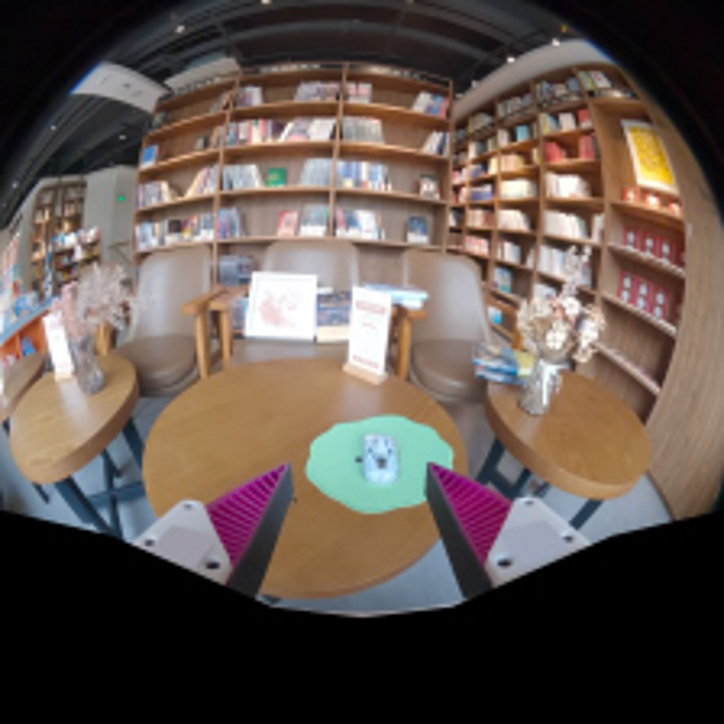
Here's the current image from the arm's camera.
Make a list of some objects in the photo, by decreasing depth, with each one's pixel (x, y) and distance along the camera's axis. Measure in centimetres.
1. book: [418, 231]; 208.0 cm
2. book: [289, 218]; 201.1 cm
3. book: [276, 176]; 179.2 cm
4. beige leather chair: [457, 318]; 133.2 cm
5. beige leather chair: [331, 263]; 122.2 cm
6. book: [334, 311]; 117.2 cm
7. framed picture: [282, 305]; 114.8 cm
8. beige leather chair: [166, 344]; 100.6 cm
9. white sign stand: [370, 321]; 64.9 cm
10. glass vase: [541, 383]; 55.8 cm
11. round wooden side table: [240, 425]; 49.1 cm
12. green placemat: [331, 467]; 42.5 cm

